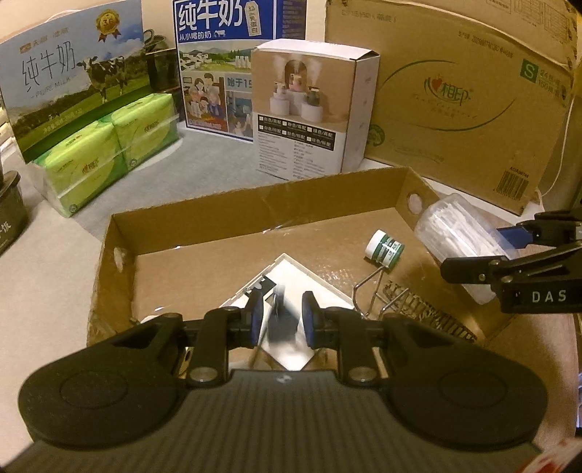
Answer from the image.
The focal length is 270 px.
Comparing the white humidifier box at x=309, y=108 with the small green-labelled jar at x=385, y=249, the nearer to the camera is the small green-labelled jar.
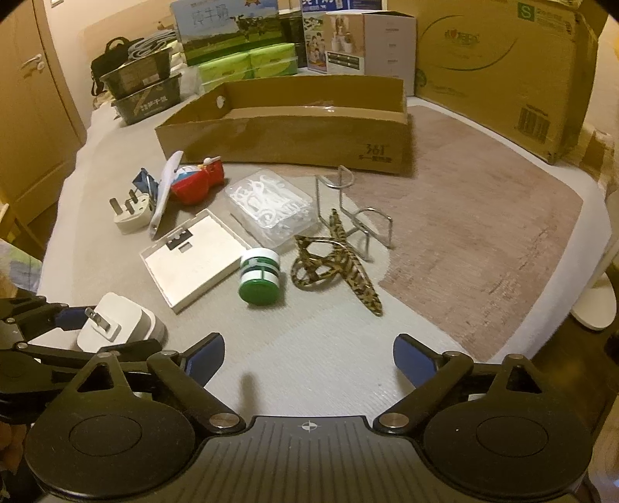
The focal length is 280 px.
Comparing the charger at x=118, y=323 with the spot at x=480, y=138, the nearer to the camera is the charger at x=118, y=323.
